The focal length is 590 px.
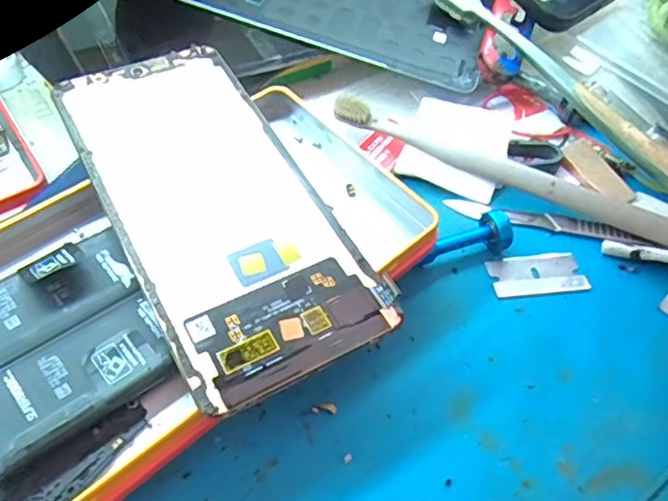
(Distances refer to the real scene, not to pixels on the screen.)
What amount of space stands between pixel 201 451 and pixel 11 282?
8.4 cm

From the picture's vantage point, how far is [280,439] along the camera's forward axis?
0.194 m

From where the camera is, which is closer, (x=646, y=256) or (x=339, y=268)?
(x=339, y=268)

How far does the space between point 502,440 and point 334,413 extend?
57 mm

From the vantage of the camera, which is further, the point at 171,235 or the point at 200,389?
the point at 171,235

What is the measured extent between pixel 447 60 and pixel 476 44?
0.070 ft

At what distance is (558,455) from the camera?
7.66 inches

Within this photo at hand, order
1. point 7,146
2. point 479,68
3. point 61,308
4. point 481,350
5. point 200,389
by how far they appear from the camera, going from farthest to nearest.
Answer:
point 479,68 → point 7,146 → point 481,350 → point 61,308 → point 200,389

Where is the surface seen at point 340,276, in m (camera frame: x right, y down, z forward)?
(0.002, 0.009, 0.198)

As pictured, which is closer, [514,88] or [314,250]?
[314,250]

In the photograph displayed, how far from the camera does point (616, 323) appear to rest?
22.8 cm

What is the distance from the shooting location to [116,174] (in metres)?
0.213

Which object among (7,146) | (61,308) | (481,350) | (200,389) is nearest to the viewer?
(200,389)

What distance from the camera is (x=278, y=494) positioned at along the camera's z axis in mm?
184

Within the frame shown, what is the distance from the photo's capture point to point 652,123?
0.290 metres

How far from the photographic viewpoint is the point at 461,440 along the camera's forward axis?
7.75 inches

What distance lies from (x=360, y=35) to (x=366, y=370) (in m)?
0.171

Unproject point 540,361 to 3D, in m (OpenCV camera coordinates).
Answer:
(0.076, 0.041, 0.217)

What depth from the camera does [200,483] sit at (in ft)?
0.607

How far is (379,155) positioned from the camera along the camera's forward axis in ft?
0.917

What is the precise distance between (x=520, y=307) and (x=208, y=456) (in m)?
0.129

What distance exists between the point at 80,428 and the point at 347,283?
0.092m

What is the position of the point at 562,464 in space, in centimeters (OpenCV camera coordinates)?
(7.5, 7.0, 19.3)
